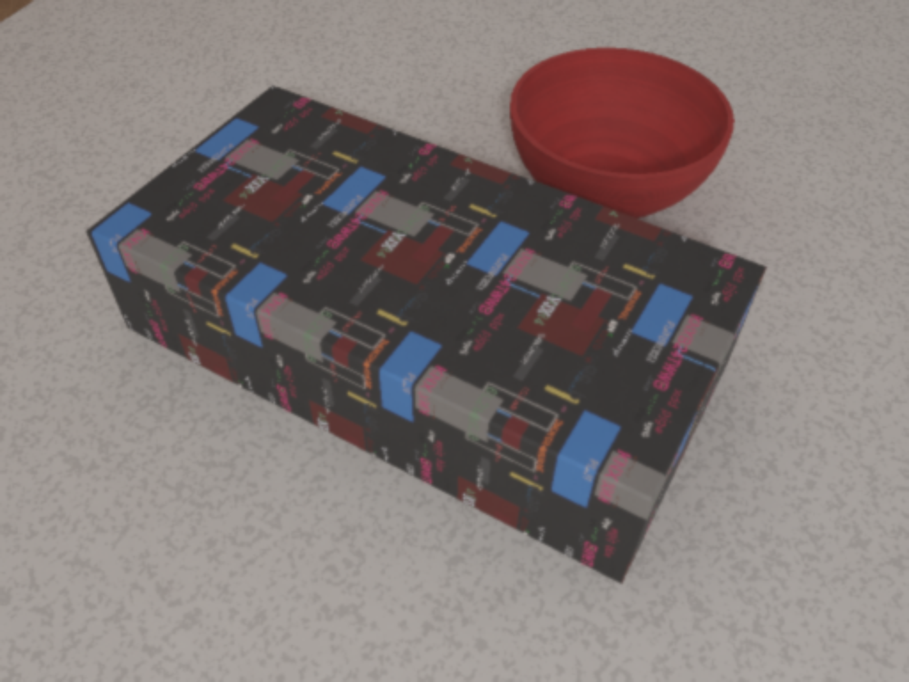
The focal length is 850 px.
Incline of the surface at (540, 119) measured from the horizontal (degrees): 60
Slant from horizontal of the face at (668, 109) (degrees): 64
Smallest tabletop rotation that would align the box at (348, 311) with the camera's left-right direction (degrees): 30
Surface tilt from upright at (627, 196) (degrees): 13
